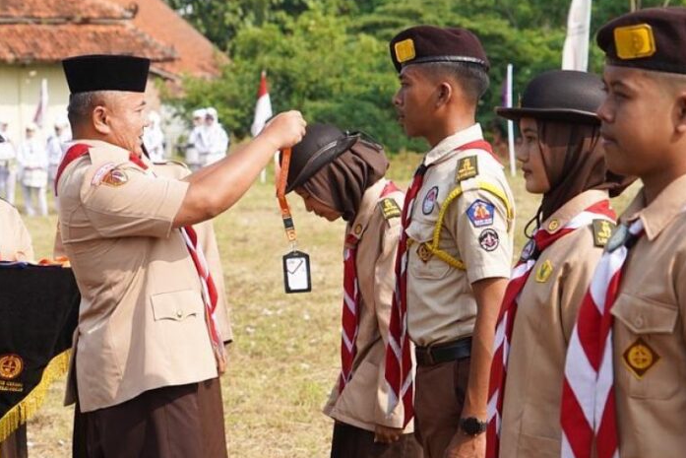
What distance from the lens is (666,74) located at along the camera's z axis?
10.1ft

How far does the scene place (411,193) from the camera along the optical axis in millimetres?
4749

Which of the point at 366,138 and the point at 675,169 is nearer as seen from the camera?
the point at 675,169

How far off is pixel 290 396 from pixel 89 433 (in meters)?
4.51

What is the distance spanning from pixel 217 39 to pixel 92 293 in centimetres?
4404

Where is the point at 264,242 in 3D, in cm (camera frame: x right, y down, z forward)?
(-106, 19, 1868)

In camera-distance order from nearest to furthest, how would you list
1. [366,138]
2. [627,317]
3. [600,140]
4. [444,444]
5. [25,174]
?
[627,317] < [600,140] < [444,444] < [366,138] < [25,174]

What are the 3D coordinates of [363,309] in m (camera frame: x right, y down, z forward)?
(0.08, 0.30, 5.23)

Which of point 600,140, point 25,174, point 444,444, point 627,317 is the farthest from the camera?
point 25,174

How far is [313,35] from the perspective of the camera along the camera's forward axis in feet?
130

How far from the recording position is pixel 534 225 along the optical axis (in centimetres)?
466

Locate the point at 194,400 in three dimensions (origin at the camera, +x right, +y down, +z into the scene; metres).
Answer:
(-0.51, 0.59, 4.79)

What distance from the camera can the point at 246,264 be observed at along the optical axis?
16492 millimetres

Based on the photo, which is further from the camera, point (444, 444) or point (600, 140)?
point (444, 444)

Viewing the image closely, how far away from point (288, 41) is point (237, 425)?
101ft

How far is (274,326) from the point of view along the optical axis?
12.2 m

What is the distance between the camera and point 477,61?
15.5 feet

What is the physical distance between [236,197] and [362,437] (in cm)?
116

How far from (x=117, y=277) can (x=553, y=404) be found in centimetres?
183

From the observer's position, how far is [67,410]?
9.29 meters

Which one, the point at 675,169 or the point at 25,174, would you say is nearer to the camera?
the point at 675,169

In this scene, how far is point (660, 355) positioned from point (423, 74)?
6.44 feet

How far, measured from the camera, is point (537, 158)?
3.91 metres
